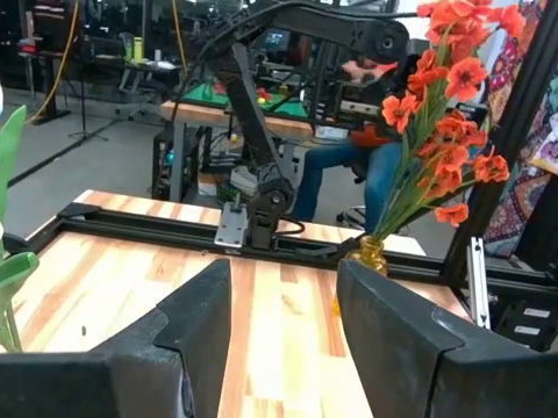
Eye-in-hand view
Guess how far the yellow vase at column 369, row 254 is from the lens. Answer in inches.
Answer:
Around 21.4 in.
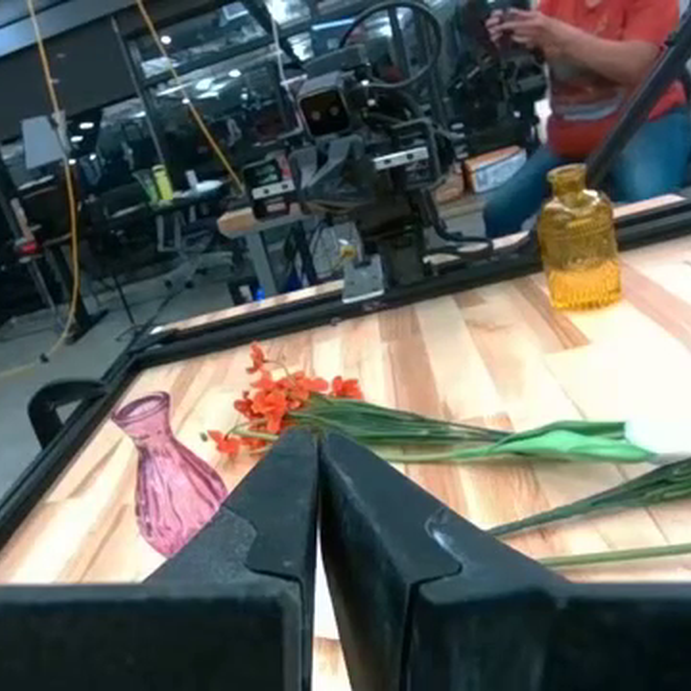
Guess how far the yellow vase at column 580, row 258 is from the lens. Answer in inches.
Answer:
Around 22.1 in.
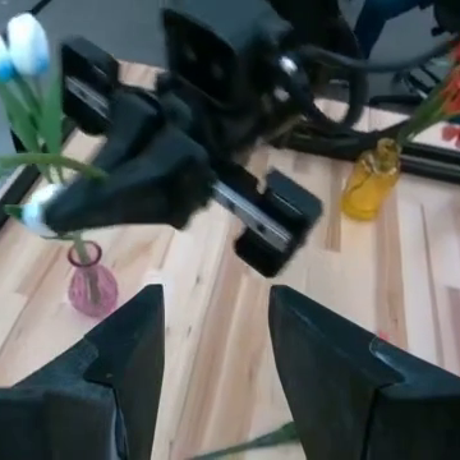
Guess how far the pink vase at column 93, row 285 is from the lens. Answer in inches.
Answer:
Around 18.9 in.
